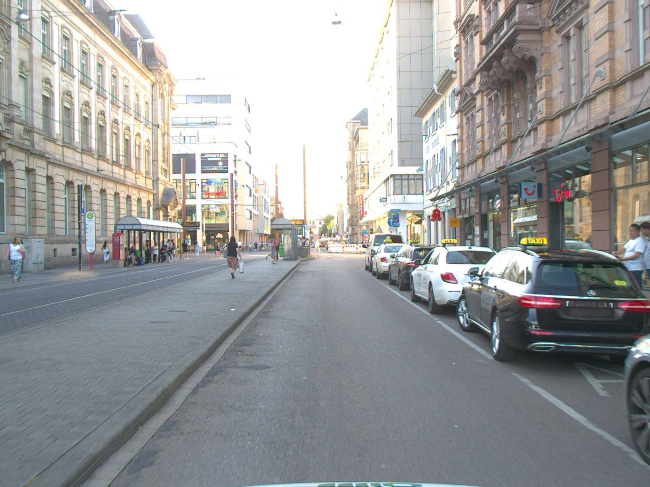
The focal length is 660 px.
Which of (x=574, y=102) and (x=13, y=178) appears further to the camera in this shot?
(x=13, y=178)

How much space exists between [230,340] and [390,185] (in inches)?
2055

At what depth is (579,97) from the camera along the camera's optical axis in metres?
18.9

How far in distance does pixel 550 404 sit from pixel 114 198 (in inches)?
2063

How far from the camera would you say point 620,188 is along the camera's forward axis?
1583 cm

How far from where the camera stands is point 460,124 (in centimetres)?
3396

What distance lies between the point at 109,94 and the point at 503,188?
37.4 meters

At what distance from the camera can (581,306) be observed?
7.77 m

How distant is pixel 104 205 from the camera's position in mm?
51519

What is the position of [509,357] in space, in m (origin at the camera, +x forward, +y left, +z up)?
(8.69, -2.45, -1.45)

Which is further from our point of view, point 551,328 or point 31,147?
point 31,147

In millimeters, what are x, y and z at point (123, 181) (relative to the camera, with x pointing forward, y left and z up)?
(55536, 16989, 4962)

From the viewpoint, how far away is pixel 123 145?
56050 mm

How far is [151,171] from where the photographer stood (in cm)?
6530

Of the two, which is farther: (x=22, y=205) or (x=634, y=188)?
(x=22, y=205)

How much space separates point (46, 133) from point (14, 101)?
6.67 m

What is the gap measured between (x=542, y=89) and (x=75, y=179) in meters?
33.8

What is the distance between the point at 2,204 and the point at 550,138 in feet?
89.8

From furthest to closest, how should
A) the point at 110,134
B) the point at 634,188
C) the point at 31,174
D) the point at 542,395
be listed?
the point at 110,134
the point at 31,174
the point at 634,188
the point at 542,395

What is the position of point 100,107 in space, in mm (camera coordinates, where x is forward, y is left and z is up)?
(50261, 17130, 9920)

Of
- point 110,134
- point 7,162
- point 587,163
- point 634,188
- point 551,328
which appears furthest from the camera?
point 110,134

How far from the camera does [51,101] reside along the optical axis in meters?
41.3

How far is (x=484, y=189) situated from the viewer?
28.6m
